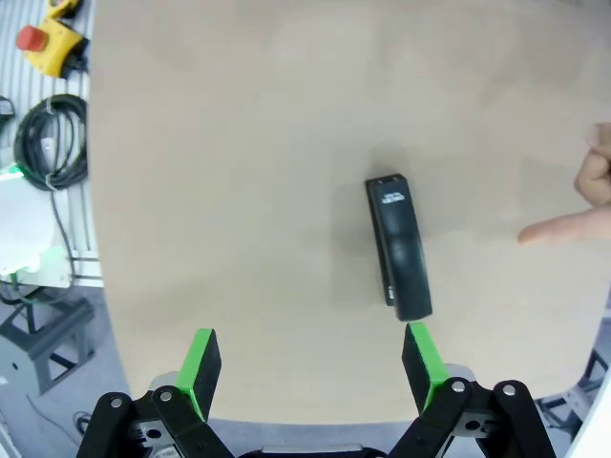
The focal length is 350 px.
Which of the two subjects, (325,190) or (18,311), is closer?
(325,190)

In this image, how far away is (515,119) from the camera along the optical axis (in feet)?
0.89

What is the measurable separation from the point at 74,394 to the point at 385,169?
199.9 cm

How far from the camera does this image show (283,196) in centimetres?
30.1

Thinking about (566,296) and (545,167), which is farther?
(566,296)

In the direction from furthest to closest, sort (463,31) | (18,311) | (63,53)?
(18,311)
(63,53)
(463,31)

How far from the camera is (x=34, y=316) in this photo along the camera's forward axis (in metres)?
1.32

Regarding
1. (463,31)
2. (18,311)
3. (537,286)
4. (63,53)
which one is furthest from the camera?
(18,311)

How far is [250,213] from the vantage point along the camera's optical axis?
30.6 cm

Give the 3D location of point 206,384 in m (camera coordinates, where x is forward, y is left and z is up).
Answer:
(0.120, 0.038, -0.056)

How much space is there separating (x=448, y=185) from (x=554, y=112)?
5.67 inches

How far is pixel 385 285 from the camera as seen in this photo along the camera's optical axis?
31.1 cm

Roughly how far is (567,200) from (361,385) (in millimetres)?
295

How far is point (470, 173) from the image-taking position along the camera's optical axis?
28.7 centimetres

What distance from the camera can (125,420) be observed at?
8.7 centimetres

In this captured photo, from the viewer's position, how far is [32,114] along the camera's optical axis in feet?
1.27

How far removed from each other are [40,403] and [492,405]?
2441 millimetres

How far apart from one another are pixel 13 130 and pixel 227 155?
1.508 ft

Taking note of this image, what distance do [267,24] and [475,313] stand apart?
13.40 inches

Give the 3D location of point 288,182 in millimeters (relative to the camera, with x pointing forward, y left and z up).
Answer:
(298, 15, 46)

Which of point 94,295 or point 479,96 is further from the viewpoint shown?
point 94,295

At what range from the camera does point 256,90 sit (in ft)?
0.92

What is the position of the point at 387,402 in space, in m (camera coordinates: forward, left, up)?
(0.350, -0.090, -0.185)
